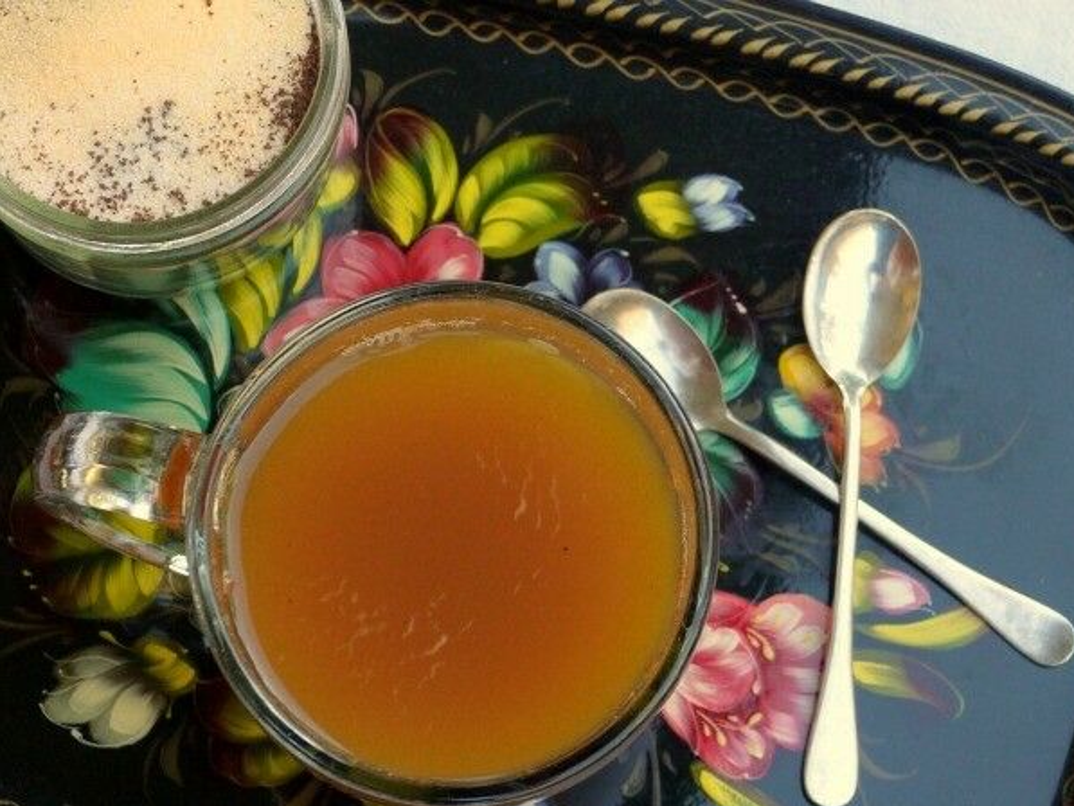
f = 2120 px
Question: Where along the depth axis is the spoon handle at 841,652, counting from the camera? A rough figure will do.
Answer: 16 inches

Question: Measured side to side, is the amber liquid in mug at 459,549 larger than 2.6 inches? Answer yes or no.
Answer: Yes

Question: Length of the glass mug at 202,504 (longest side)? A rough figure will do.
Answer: 5 inches

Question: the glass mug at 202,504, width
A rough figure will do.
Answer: 3 inches

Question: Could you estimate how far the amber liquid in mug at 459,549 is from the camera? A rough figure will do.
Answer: 15 inches

